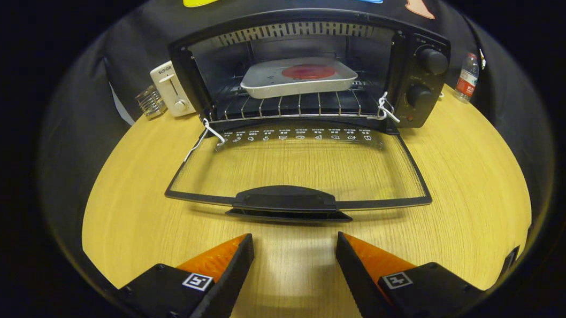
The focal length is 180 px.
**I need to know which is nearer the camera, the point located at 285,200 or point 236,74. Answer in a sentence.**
The point located at 285,200 is nearer the lens.

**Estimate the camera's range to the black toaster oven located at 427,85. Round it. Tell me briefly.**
About 14 cm from the camera.

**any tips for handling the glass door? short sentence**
Move it gently by its handle and avoid pushing down hard on the glass.

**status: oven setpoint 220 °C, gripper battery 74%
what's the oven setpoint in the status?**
220 °C

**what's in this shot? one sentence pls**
A gripper's two jaws point at an open black toaster oven with a tray on its rack, on a wooden-looking table with a few other items beside it.

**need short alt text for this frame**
Wrist camera view of a countertop oven with its door open and a tray inside.

